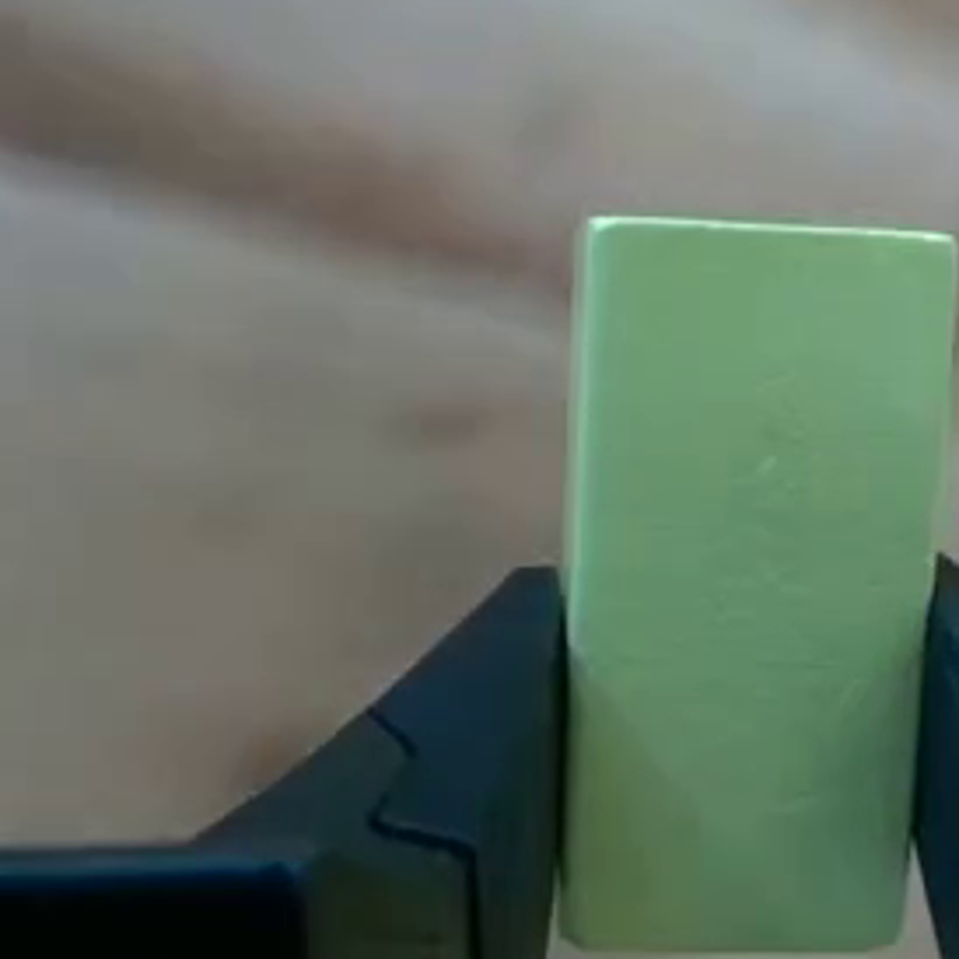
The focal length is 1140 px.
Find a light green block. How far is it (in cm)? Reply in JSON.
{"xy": [764, 344], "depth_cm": 8.9}
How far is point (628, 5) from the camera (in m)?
0.138
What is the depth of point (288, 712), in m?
0.139
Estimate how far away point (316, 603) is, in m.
0.138
